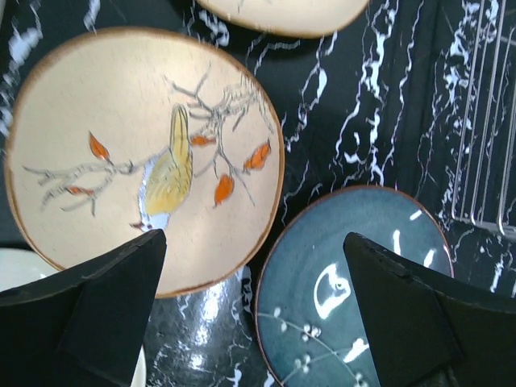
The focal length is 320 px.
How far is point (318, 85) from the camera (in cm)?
29.7
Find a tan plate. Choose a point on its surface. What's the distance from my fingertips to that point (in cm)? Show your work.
Where the fingertips would meet: pixel (255, 237), depth ≈ 14.9 cm
Tan plate: pixel (127, 112), depth ≈ 23.9 cm
Forward = object depth - fingertip depth = 23.9 - 14.9 = 9.0 cm
Right of the fingertips ≈ -9.9 cm
Down from the fingertips ≈ -8.4 cm
Straight-line distance = √(forward² + right² + down²) = √(9.0² + (-9.9)² + (-8.4)²) = 15.8 cm
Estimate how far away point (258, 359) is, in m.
0.291
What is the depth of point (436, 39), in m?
0.334
